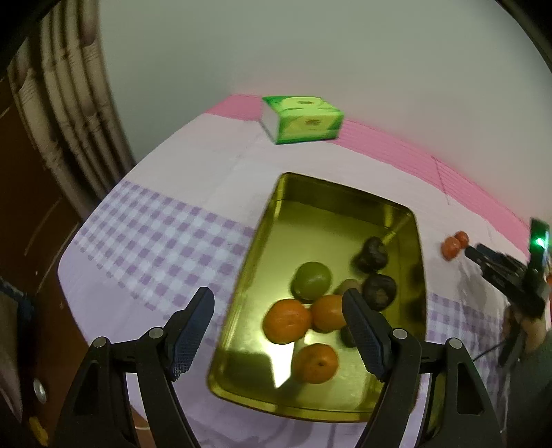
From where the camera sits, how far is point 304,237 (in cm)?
24.5

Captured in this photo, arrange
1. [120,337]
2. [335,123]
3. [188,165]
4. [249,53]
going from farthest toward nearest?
[249,53]
[335,123]
[188,165]
[120,337]

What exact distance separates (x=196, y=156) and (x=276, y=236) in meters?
0.202

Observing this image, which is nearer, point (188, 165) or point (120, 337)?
point (120, 337)

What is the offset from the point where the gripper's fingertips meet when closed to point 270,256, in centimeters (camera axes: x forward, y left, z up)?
(9.7, 0.7, 0.9)

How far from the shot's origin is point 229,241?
236mm

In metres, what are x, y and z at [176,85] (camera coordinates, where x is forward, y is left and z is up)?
(0.507, 0.326, 0.478)

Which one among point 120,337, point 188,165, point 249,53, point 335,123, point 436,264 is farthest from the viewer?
point 249,53

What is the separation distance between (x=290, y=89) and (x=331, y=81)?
10.6cm

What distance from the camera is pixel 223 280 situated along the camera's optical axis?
0.686ft

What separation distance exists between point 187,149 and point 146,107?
567 mm

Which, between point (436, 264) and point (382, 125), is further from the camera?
point (382, 125)

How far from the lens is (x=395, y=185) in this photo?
32.4 cm

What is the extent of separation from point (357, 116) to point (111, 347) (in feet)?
1.870

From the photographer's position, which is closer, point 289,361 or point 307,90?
point 289,361

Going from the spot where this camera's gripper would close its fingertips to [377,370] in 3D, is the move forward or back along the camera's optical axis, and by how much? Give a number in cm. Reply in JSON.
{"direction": "back", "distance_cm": 6.8}

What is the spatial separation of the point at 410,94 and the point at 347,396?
55.7cm

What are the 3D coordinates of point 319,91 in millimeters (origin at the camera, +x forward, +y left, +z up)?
(421, -102, 342)

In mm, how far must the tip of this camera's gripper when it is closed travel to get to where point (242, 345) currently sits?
87

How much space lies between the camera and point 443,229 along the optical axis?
0.281 metres

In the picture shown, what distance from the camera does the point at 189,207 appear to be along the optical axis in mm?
257

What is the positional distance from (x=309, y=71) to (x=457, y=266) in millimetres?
502

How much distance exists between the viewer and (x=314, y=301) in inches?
7.97

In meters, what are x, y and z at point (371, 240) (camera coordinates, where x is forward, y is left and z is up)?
(0.218, -0.104, -0.008)

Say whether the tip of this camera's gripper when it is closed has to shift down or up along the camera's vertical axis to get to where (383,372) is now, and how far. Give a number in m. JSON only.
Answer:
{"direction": "down", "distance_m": 0.017}

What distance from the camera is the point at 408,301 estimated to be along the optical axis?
190mm

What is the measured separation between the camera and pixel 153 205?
0.837 ft
